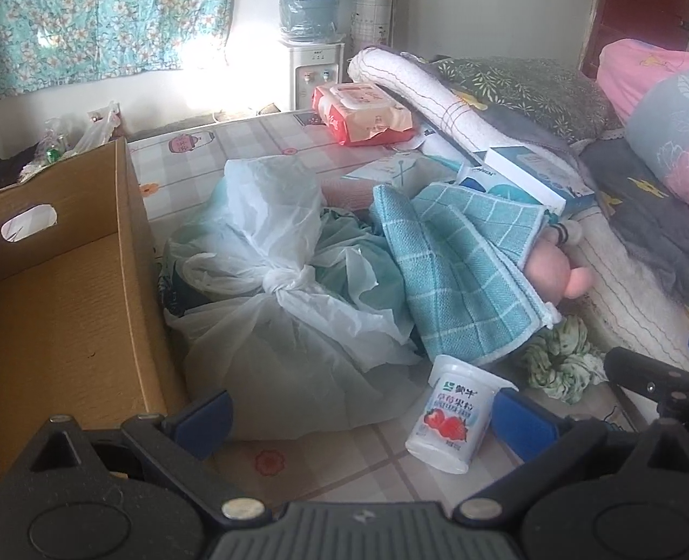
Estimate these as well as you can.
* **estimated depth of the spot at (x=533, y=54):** 2154 millimetres
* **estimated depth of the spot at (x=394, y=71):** 609 millimetres
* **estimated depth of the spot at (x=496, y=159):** 400 millimetres
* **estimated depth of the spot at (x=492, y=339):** 268 millimetres
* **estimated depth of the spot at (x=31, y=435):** 245 millimetres
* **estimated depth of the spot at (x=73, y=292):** 357 millimetres
